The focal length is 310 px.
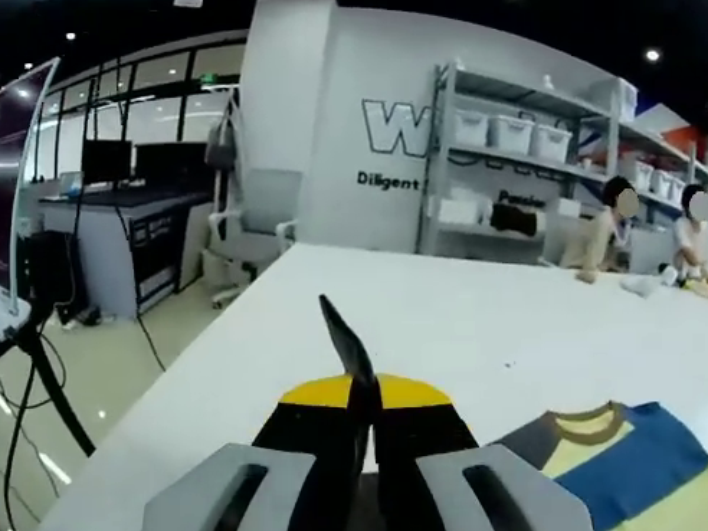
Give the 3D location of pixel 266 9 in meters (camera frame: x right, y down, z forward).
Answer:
(-0.786, -2.134, 1.832)

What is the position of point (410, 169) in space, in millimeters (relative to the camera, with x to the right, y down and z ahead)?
(472, -803, 2436)

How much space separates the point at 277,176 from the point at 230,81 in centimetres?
161.7

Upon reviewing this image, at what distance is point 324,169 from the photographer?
8.100 feet

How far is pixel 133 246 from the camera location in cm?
148.0

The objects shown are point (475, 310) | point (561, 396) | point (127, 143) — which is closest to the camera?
point (561, 396)

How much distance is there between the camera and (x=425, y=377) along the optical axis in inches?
15.47

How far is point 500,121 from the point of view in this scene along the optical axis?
5.663 feet

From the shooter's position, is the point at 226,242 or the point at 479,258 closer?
the point at 226,242

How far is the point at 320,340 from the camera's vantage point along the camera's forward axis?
18.41 inches

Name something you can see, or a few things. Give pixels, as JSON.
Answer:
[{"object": "stand", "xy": [58, 393]}, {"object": "shirt", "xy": [623, 464]}]

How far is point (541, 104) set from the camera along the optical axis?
192.6 centimetres

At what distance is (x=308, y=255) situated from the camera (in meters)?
0.892

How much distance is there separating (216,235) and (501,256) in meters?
2.260

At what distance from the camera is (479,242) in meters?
2.341

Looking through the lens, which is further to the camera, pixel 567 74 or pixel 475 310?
pixel 567 74

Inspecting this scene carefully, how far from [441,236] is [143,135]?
3.556 meters

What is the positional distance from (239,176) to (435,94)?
1.739 meters
